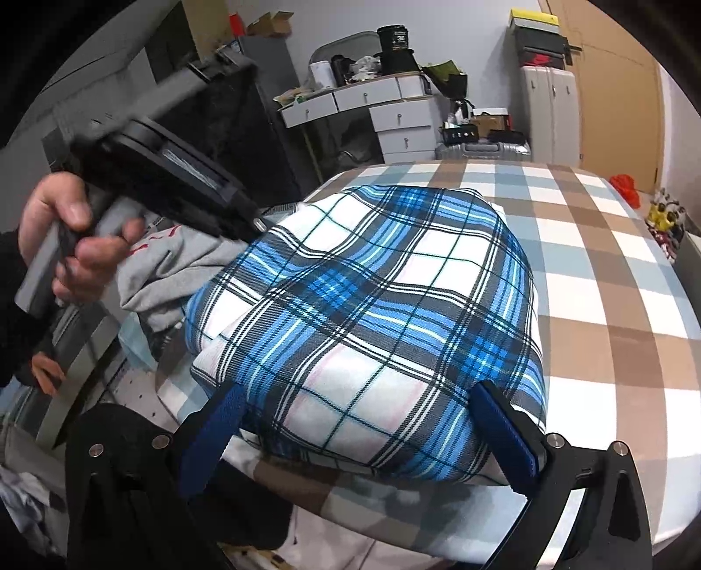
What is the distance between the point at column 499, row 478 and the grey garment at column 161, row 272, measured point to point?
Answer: 48.0 centimeters
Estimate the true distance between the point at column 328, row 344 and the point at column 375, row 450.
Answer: 5.0 centimeters
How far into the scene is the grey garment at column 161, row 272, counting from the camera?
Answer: 35.4 centimeters
